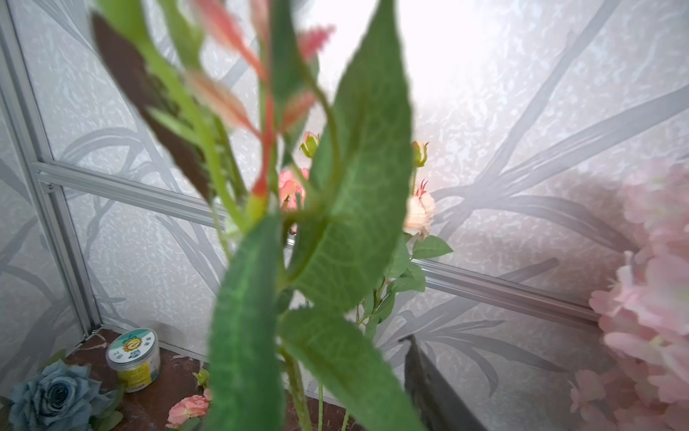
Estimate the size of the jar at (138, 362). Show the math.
Real span ≈ 11.6 cm
Edge pixels: (124, 333), (149, 384)
Span in the image = √((149 - 124)² + (384 - 333)²) = 57 px
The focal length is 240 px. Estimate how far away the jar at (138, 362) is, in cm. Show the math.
Distance = focal length × real span / span in the image = 240 × 11.6 / 57 = 48.8 cm
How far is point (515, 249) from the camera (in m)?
0.390
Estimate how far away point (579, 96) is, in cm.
30.2
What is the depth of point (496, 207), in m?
0.370
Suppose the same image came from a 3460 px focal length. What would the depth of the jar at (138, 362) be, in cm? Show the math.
Distance = focal length × real span / span in the image = 3460 × 11.6 / 57 = 704.1 cm
